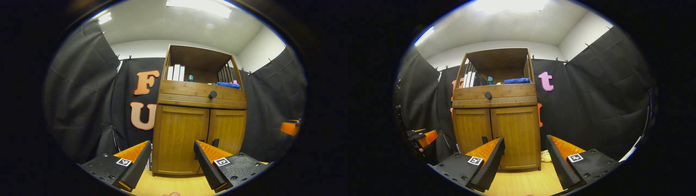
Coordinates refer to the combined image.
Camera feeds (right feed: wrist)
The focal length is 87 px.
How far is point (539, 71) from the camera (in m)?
1.016
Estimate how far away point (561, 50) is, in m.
1.948
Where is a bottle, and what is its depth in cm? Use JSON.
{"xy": [489, 80], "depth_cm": 78.9}
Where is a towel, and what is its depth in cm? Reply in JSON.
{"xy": [517, 80], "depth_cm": 55.7}
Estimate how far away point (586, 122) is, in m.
0.741
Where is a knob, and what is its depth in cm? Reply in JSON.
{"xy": [488, 95], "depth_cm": 46.1}
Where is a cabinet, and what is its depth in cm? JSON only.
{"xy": [496, 109], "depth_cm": 48.6}
